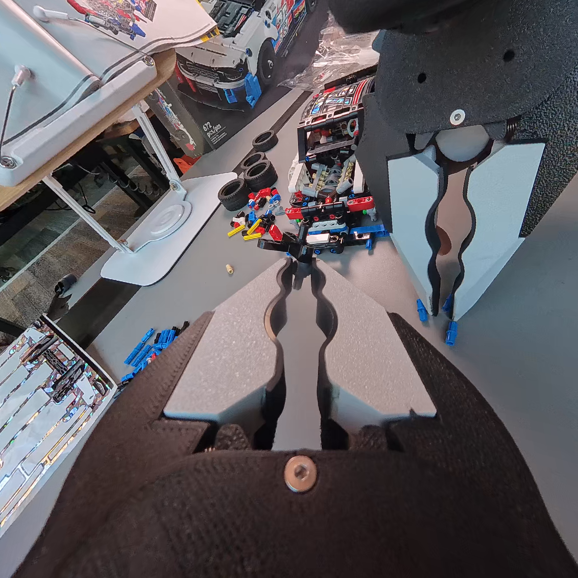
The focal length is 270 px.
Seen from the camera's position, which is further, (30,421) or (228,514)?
(30,421)

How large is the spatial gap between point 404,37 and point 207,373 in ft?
0.499

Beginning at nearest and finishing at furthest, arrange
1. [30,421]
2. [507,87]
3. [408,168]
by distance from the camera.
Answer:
1. [507,87]
2. [408,168]
3. [30,421]

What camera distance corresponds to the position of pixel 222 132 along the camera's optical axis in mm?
546

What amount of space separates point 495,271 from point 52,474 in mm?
367

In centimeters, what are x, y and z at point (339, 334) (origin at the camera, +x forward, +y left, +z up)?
(8.6, -1.6, -1.4)

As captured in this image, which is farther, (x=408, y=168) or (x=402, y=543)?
(x=408, y=168)

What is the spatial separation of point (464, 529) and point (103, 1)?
0.493 metres

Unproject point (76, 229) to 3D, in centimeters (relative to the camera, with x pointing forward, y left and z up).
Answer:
(306.9, 228.3, 65.0)

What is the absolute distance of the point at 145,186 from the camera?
2703 mm

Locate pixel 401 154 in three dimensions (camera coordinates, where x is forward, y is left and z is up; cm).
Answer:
(13.6, -5.8, 6.9)

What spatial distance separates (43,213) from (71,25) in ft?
15.374

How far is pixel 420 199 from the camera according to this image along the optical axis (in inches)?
5.53

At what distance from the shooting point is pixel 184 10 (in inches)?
15.66

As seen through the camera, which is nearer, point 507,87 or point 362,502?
point 362,502

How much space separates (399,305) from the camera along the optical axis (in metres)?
0.195

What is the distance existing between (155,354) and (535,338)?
0.296 m

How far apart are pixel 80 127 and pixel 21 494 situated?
0.338m

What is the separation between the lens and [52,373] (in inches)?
11.94

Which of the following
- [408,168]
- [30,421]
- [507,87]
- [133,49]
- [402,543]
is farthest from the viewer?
[133,49]

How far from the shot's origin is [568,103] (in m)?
0.096

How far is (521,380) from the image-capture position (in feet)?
0.458

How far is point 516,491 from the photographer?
49 mm
